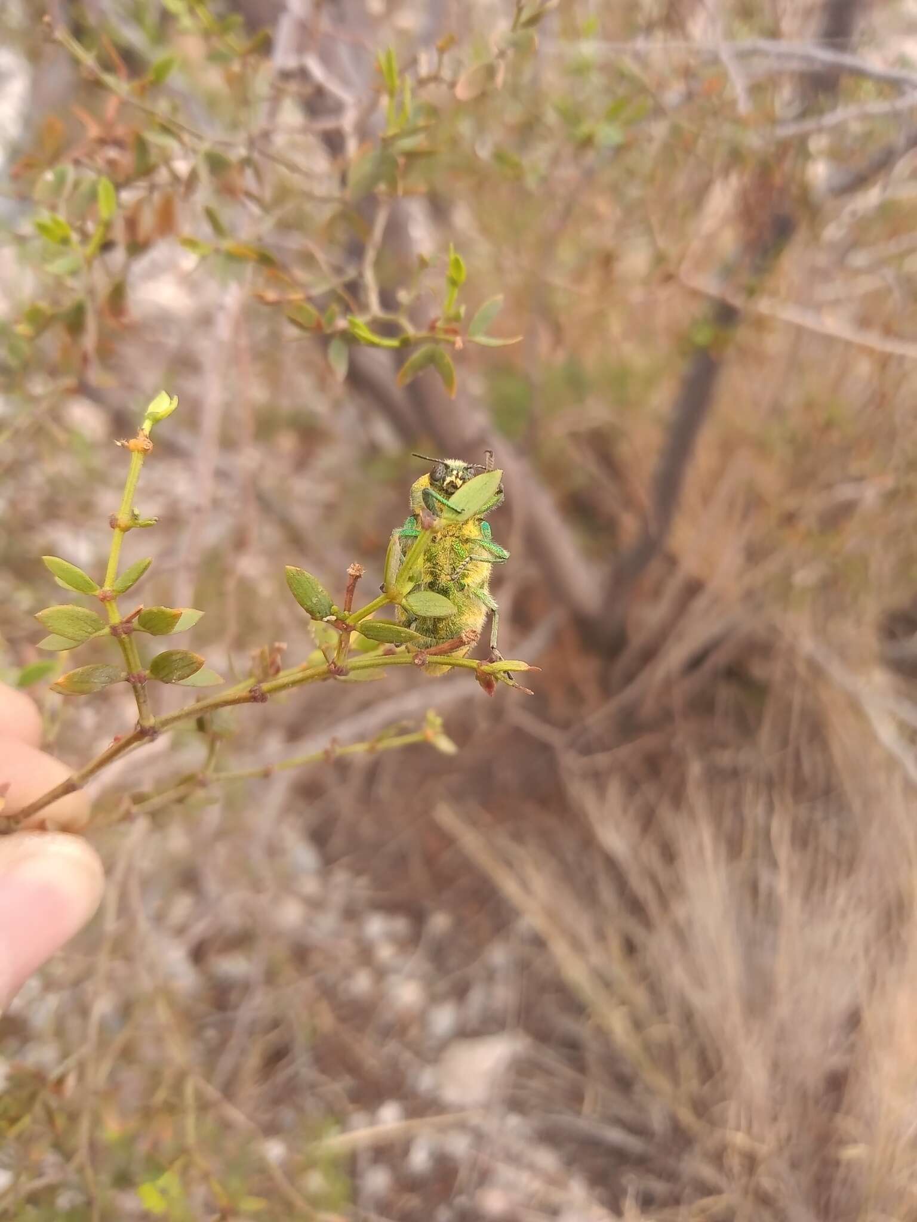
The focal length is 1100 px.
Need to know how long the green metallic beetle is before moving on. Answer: 27 mm
